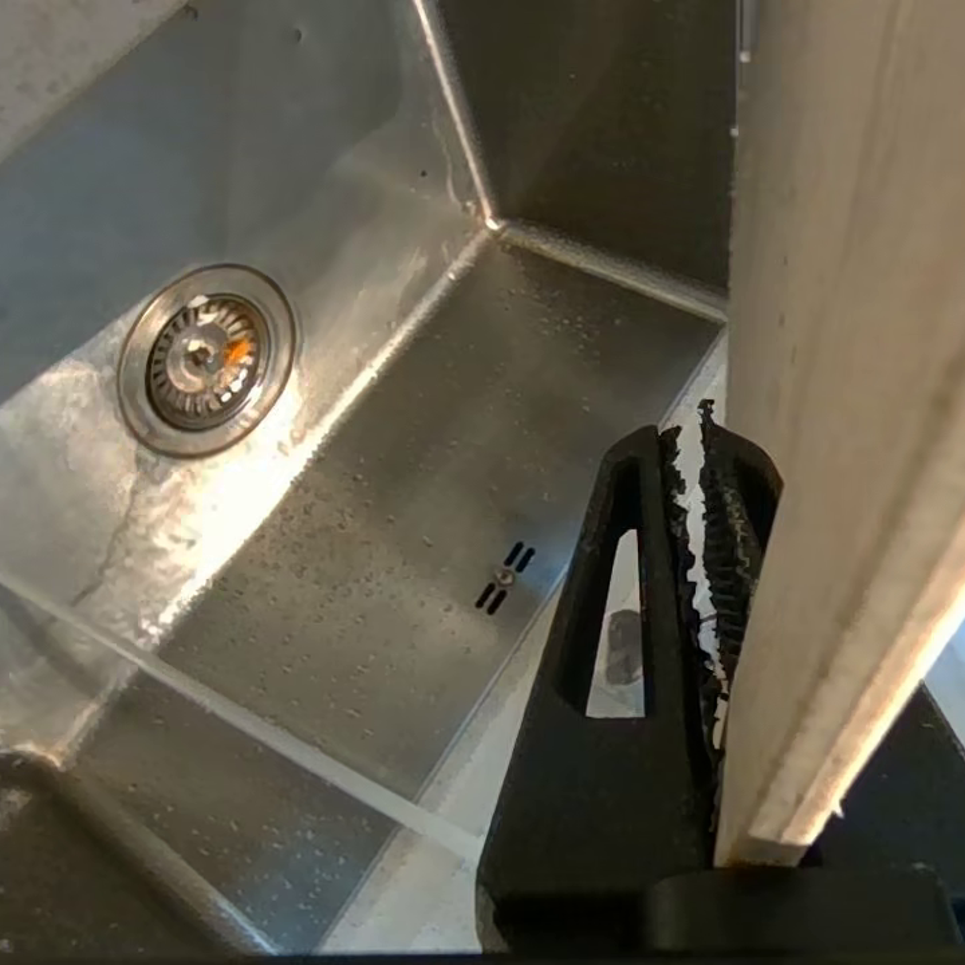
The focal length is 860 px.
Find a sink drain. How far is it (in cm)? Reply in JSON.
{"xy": [208, 353], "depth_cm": 48.3}
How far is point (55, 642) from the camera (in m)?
0.471
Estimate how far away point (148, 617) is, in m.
0.517
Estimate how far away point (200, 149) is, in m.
0.424
